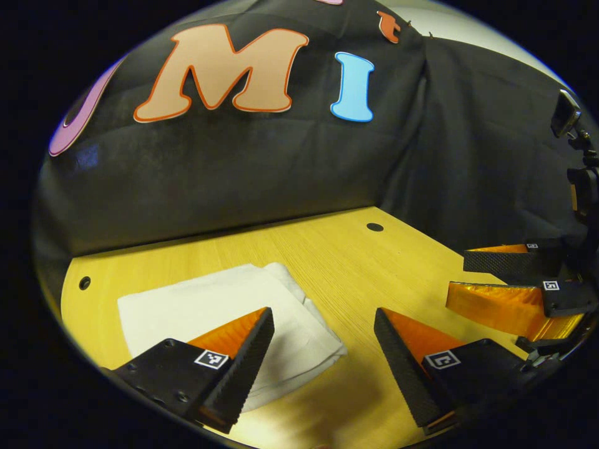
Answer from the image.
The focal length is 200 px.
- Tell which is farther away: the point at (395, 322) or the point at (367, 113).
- the point at (367, 113)
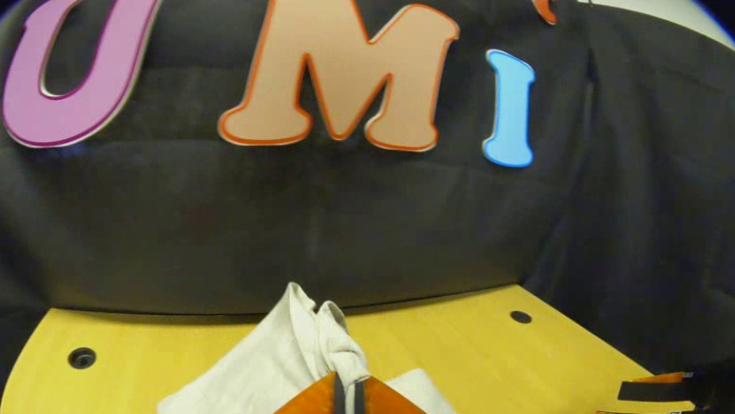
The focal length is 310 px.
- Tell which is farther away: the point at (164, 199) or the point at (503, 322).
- the point at (503, 322)
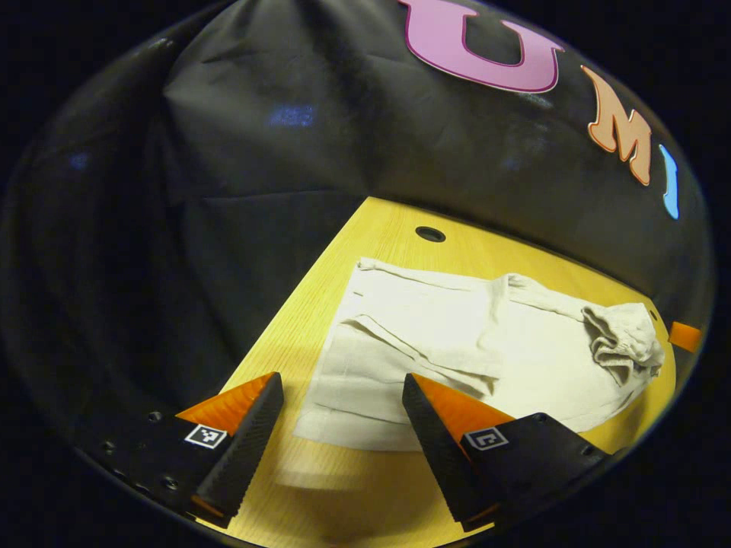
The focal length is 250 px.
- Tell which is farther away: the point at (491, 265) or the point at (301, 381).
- the point at (491, 265)
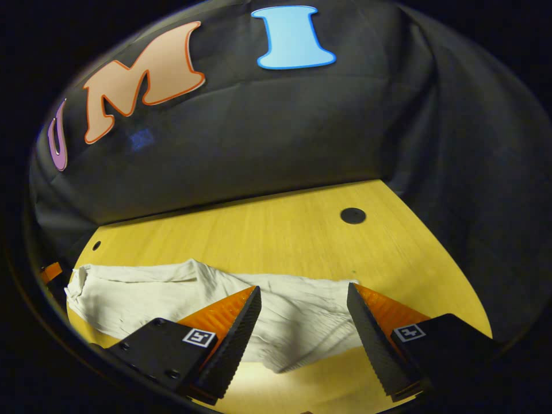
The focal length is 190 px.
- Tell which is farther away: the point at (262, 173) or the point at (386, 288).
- the point at (262, 173)
